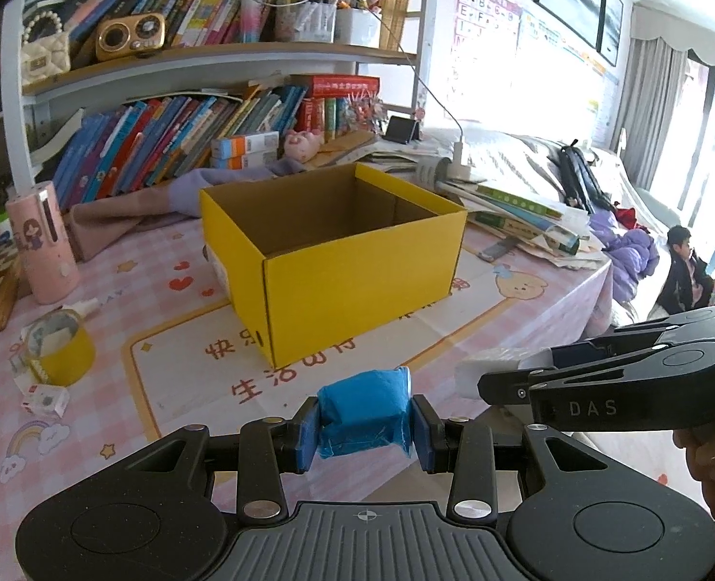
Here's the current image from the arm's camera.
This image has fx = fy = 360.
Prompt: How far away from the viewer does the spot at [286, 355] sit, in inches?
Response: ~12.8 inches

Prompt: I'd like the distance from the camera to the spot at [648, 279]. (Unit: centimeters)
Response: ~133.5 centimeters

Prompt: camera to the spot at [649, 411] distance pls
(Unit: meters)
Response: ~0.083 meters

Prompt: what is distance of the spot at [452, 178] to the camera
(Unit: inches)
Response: ~27.3 inches

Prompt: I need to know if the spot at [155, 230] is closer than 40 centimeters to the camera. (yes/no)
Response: no

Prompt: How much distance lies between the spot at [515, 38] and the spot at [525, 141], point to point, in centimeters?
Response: ~55.7 centimeters

